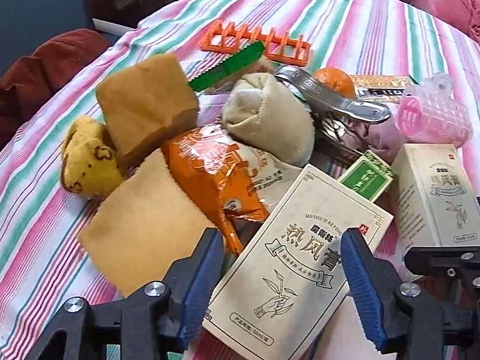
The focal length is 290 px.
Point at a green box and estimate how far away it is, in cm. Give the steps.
Position in the image: (366, 175)
Endpoints: (352, 163), (384, 191)
Size in pixels = sqrt((384 - 352)**2 + (191 - 163)**2) = 43 px
True size ~ 3.3 cm
Depth = focal length * true size / size in pixels = 290 * 3.3 / 43 = 22.3 cm
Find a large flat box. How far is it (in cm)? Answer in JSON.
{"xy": [302, 266], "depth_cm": 13.2}
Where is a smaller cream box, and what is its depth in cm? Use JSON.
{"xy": [440, 197], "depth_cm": 18.1}
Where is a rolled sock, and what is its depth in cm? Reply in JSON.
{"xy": [269, 116], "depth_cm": 18.3}
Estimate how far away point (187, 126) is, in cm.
20.3
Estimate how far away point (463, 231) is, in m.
0.165
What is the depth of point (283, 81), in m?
0.234
